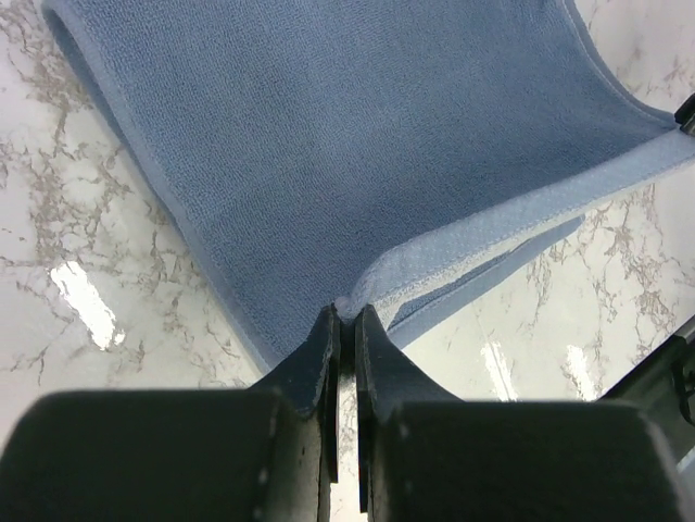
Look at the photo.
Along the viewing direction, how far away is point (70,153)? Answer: Somewhere near 17.8 cm.
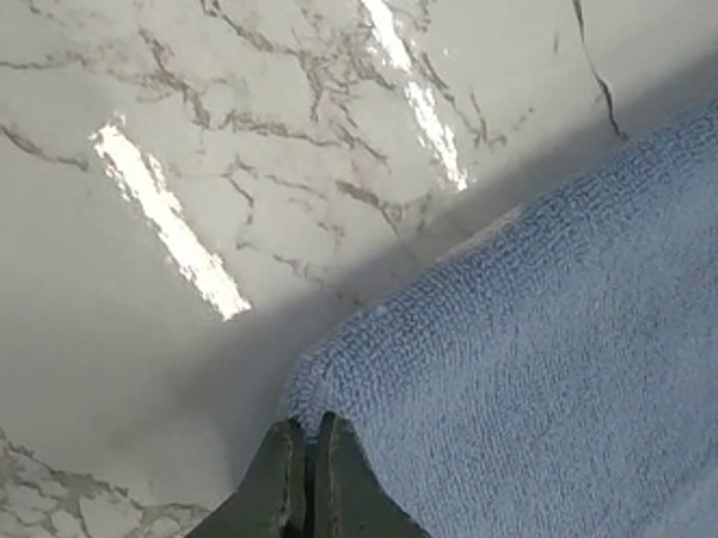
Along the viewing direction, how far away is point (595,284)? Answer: Somewhere near 20.4 cm.
